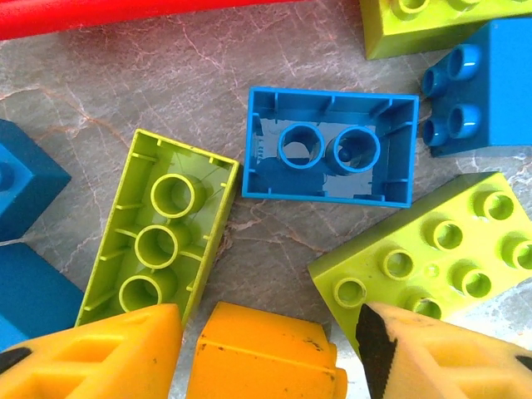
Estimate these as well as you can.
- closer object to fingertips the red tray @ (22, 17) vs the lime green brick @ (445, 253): The lime green brick.
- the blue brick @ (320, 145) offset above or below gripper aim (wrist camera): Up by 1.8 in.
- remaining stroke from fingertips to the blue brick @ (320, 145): 0.9 in.
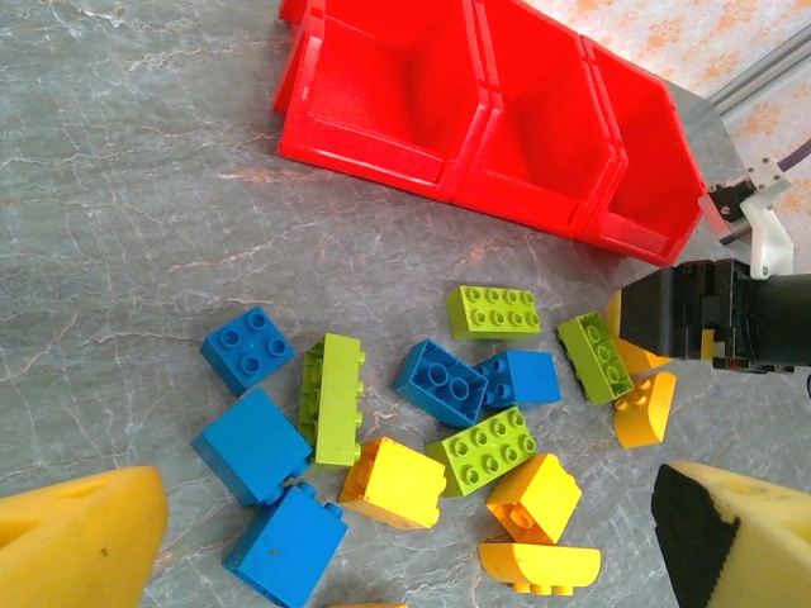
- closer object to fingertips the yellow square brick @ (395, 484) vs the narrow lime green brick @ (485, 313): The yellow square brick.
